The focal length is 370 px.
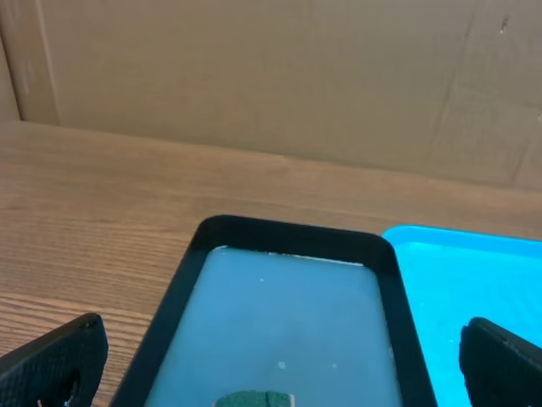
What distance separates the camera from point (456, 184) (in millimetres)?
581

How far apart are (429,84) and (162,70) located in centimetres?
42.3

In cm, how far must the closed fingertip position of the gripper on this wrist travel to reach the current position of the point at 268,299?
23.8

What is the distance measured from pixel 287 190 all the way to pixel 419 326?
263 mm

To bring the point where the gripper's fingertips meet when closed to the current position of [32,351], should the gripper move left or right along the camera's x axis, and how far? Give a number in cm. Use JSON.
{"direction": "left", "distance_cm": 4.9}

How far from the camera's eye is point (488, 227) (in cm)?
47.0

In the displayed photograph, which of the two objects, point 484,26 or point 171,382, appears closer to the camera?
point 171,382

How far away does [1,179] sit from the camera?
488mm

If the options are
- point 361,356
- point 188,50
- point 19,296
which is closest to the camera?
point 361,356

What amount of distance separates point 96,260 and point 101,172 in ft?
0.661

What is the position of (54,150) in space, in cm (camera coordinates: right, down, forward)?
(-33.4, -8.1, 57.7)

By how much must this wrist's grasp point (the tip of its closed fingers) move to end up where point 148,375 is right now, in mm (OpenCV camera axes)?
(-83, 80, 148)

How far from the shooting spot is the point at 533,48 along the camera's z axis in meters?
0.497

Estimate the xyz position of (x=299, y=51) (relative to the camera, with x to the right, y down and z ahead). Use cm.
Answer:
(4.4, -22.9, 55.3)

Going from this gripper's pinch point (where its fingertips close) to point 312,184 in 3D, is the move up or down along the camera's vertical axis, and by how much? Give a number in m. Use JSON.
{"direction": "up", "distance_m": 0.061}

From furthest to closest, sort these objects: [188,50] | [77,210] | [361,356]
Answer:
[188,50], [77,210], [361,356]

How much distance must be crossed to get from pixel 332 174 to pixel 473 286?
0.891 feet

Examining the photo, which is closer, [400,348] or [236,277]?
[400,348]

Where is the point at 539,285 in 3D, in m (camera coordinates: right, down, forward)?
(0.282, 0.086, 0.371)

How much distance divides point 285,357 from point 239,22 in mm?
476

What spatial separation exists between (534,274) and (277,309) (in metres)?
0.293

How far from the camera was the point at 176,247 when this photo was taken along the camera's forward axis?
0.390 metres

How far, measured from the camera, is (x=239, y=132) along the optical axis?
0.632 metres

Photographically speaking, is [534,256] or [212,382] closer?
[212,382]

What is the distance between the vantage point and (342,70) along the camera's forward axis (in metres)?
0.555

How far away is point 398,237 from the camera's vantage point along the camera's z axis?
1.374 feet

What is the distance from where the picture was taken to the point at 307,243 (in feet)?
1.226
